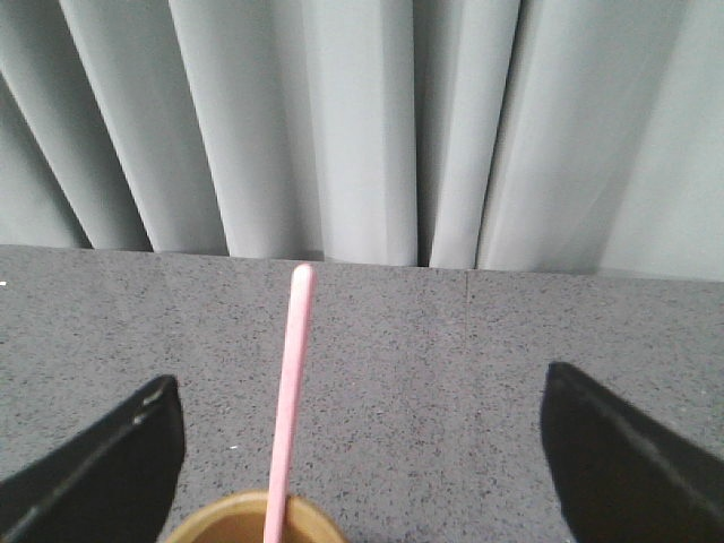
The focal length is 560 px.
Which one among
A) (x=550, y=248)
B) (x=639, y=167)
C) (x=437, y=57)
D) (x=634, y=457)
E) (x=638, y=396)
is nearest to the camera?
(x=634, y=457)

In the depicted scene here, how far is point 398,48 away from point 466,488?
0.986ft

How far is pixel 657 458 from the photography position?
0.253 feet

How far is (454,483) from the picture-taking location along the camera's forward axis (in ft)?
1.163

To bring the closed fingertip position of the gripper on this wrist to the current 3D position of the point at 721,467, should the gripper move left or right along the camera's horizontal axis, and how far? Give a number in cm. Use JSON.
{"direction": "right", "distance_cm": 4.5}

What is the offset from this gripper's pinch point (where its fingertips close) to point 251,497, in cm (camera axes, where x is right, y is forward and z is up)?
(-4.5, 10.6, -6.3)

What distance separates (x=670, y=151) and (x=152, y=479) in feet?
1.543

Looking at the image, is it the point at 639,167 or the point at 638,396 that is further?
the point at 639,167

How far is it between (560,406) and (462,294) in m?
0.385

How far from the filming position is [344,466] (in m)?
0.366

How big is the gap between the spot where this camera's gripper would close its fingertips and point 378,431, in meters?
0.284

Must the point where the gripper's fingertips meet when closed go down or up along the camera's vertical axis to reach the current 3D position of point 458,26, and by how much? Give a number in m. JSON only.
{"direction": "up", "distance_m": 0.195}

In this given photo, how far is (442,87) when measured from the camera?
437mm

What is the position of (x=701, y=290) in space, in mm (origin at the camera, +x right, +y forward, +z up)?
(290, 474, -27)

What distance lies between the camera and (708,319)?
448 millimetres

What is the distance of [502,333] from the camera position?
0.449 meters

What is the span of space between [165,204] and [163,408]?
18.61 inches

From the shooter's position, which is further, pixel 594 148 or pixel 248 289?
pixel 248 289

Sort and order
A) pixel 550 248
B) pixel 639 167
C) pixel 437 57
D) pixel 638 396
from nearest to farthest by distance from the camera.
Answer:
pixel 638 396 → pixel 437 57 → pixel 639 167 → pixel 550 248

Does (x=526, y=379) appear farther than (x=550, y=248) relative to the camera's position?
No

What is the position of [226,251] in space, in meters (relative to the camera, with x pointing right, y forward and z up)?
(-0.139, 0.587, 0.007)

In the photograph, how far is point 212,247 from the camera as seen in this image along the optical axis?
1.916ft

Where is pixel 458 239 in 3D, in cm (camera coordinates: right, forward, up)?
(8.9, 49.4, 1.7)

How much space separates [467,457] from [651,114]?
0.296 meters

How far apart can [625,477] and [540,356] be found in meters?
0.363

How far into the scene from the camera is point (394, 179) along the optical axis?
0.464m

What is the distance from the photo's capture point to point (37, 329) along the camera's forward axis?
48.4cm
